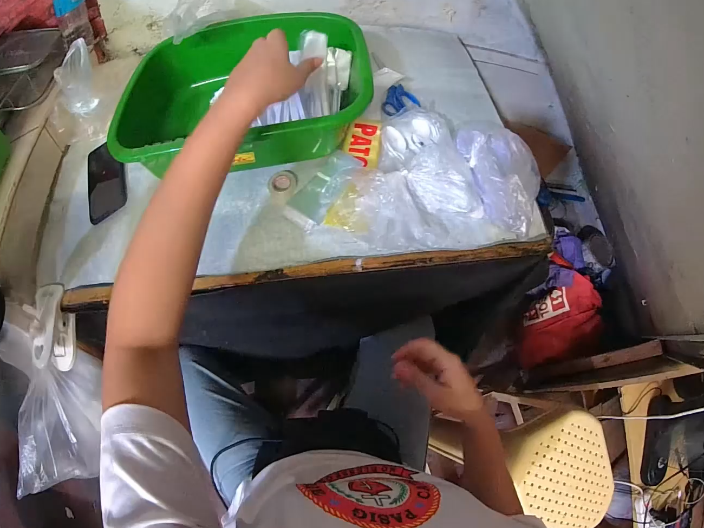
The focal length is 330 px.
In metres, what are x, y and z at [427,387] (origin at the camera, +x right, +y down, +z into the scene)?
(0.086, 0.146, 0.366)

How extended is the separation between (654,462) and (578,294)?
686mm

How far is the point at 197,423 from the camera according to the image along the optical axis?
54.8cm

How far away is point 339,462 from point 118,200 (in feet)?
1.676

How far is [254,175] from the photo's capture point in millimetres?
489

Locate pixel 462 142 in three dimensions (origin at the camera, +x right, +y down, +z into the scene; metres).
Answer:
(0.171, -0.198, 0.486)

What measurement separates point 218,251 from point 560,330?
1063 mm

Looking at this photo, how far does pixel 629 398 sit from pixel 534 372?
1.785ft

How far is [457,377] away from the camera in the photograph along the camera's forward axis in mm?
365

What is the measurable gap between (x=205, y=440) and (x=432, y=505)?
45.8cm

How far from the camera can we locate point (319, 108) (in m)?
0.432

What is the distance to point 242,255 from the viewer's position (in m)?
0.436

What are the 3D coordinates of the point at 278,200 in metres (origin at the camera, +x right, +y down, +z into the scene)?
(-0.107, -0.089, 0.462)

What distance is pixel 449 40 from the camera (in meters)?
0.645

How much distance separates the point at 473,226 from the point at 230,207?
1.185 feet

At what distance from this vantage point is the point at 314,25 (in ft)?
1.524

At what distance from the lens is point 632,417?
1.819ft

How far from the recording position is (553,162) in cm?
107.0
